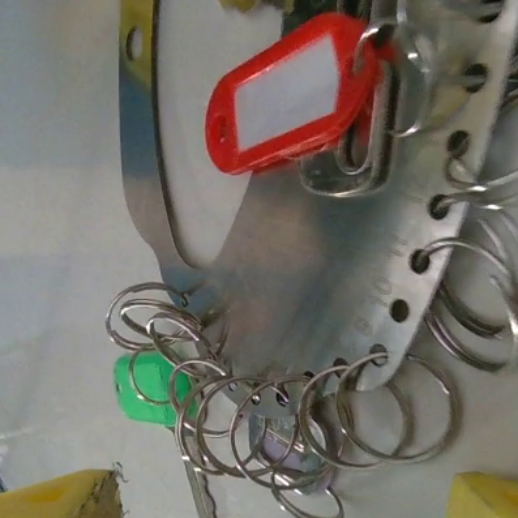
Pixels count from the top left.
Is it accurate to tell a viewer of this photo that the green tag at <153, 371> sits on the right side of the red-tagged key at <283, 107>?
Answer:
No.
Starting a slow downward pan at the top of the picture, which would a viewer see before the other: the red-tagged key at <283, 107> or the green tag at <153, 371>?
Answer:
The red-tagged key.
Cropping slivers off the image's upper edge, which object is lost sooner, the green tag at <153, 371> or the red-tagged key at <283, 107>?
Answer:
The red-tagged key.
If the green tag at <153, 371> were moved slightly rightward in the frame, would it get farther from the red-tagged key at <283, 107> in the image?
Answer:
No.
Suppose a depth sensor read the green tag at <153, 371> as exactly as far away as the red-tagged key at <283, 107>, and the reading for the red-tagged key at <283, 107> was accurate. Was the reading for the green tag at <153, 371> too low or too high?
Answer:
Too low.
